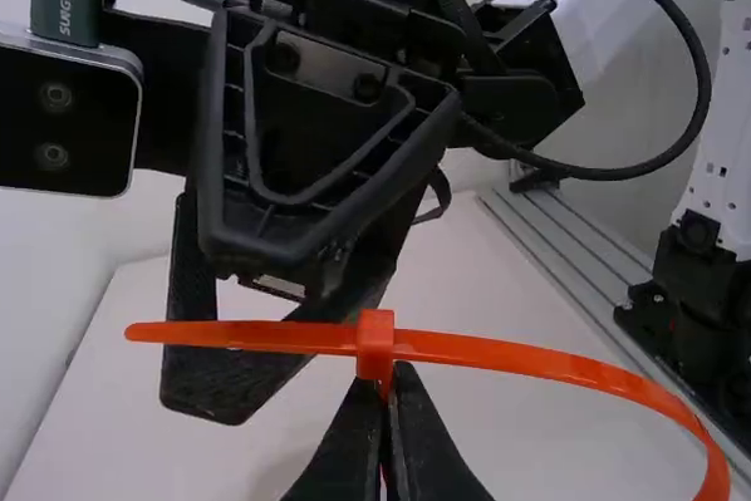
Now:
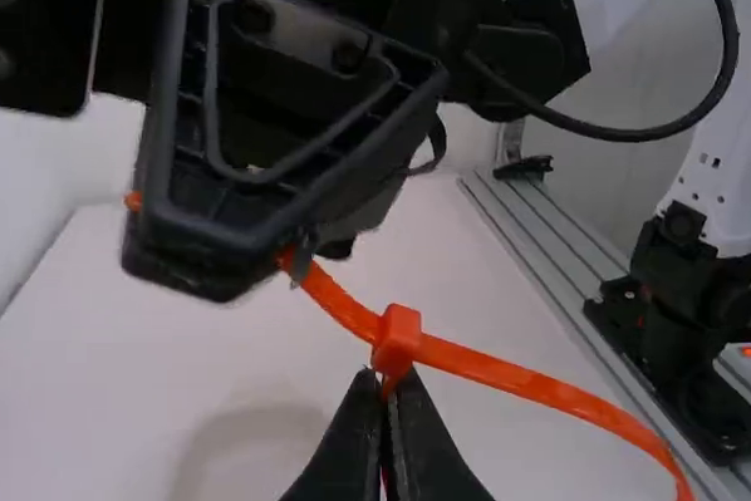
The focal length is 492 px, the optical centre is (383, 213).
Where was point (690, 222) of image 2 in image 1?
[705, 229]
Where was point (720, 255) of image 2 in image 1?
[738, 259]
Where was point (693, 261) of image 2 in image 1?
[713, 266]
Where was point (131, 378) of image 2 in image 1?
[189, 427]
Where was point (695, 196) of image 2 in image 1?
[706, 204]
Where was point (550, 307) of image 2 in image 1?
[580, 315]
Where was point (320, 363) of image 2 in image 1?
hidden
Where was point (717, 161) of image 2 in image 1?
[724, 170]
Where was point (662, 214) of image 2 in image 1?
[677, 222]
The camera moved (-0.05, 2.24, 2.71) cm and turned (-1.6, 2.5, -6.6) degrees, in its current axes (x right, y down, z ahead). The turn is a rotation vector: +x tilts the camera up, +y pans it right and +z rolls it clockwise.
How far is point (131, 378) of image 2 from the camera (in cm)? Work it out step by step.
Match in image 1: (189, 427)
Lens distortion: small
With the camera's turn undone = (189, 427) rotated by (1.6, -2.5, 6.6) degrees = (143, 390)
Disparity in x = 143 − 131 = 12 px
Pixels from centre = 143 − 383 = -240 px
Depth = (focal length × move right − pixels from centre × move ahead) ÷ disparity = (492 × (-0.05) − (-240) × 2.71) ÷ 12 = (-24.6 − (-650.4)) ÷ 12 = 625.8 ÷ 12 = 52.1 cm
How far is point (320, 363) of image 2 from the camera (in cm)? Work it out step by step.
Match in image 1: hidden, so can't triangulate
Estimated depth ≈ 53.0 cm
